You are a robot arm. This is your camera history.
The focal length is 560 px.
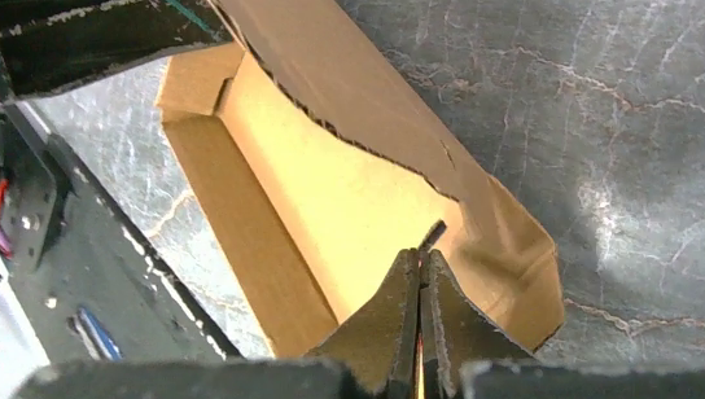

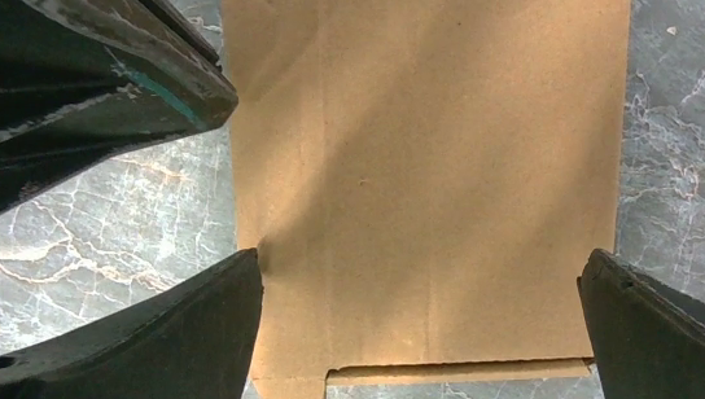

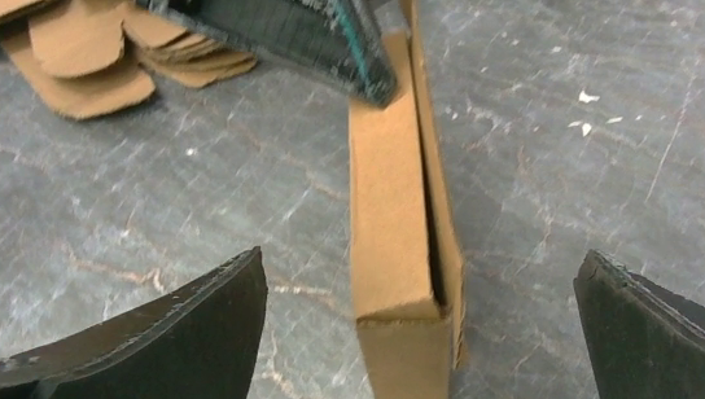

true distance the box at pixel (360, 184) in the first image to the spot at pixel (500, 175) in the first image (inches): 1.9
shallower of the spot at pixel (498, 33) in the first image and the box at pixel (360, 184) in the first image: spot at pixel (498, 33) in the first image
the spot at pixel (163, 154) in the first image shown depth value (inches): 11.7
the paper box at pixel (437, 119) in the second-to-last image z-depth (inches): 5.6
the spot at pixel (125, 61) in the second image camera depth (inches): 4.0
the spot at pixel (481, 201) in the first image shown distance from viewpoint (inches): 5.3
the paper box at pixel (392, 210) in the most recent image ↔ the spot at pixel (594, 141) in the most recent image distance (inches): 6.4
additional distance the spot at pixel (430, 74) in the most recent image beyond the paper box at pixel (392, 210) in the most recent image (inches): 6.4
